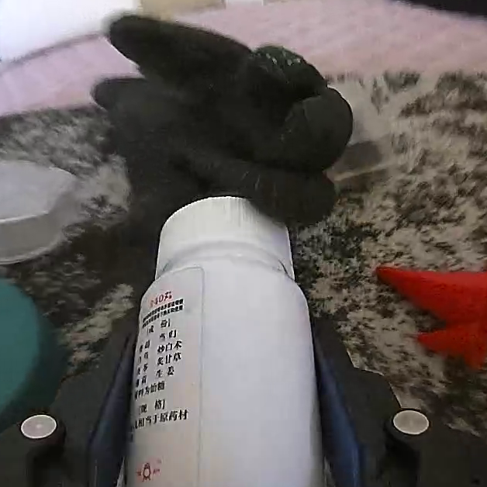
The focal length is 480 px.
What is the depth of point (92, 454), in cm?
7.0
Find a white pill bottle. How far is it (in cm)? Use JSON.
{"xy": [224, 434], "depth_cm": 7.9}
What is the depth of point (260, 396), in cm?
8.5
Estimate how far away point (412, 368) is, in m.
0.145
